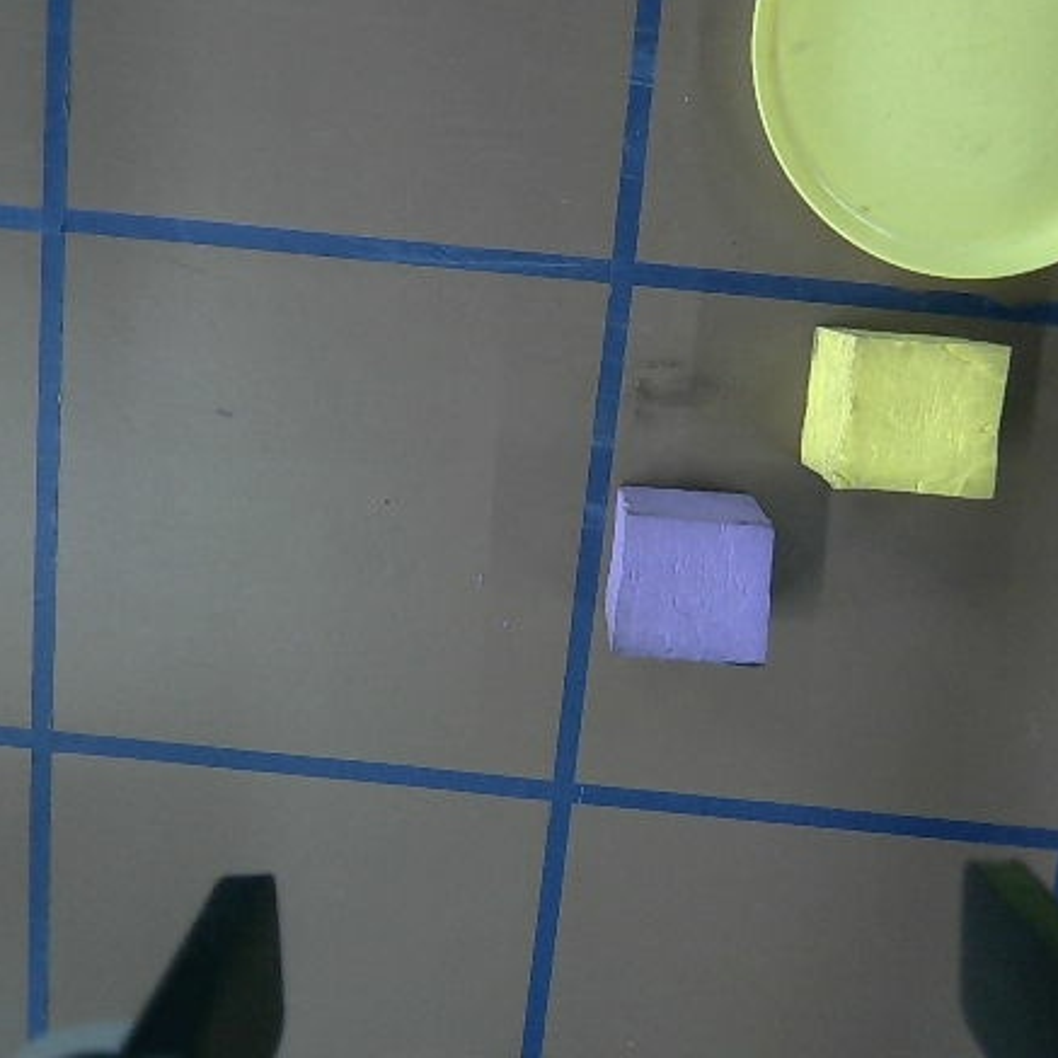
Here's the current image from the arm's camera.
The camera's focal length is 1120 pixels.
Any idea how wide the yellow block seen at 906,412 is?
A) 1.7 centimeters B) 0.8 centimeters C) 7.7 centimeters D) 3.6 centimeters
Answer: C)
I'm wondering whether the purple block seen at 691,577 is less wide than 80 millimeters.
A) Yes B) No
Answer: A)
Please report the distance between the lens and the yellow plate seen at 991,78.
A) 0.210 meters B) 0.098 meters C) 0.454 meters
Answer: C)
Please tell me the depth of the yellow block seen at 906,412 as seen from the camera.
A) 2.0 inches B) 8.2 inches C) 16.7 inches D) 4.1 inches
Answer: C)
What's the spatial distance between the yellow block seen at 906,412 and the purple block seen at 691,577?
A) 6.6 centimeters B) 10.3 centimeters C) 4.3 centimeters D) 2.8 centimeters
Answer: B)
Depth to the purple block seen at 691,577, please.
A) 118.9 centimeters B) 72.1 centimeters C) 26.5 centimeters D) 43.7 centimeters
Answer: D)
